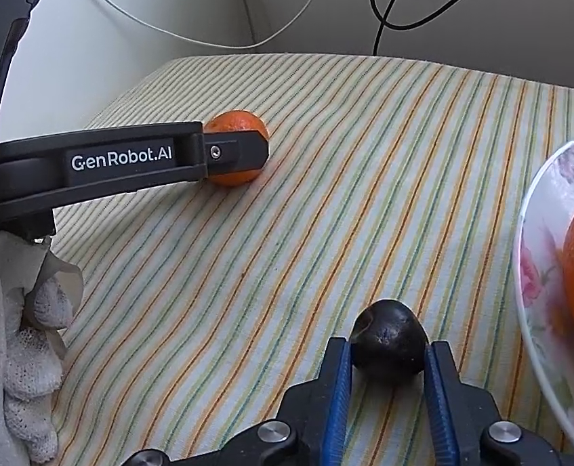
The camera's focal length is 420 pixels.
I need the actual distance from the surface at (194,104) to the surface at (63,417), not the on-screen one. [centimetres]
23.1

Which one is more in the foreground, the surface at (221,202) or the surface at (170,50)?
surface at (221,202)

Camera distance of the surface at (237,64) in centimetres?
33.1

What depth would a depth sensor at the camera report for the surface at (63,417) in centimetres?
14.7

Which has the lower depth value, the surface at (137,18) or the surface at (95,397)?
surface at (95,397)

